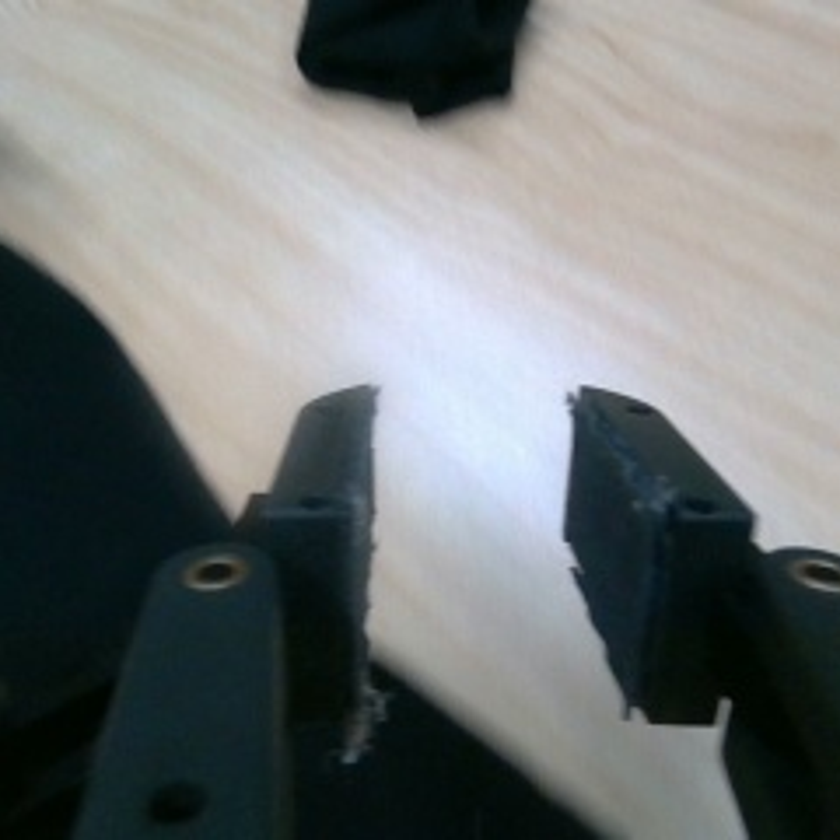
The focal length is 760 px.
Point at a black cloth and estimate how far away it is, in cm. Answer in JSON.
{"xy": [411, 50], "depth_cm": 25.2}
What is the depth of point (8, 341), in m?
0.222
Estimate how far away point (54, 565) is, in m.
0.185
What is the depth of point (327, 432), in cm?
9.5
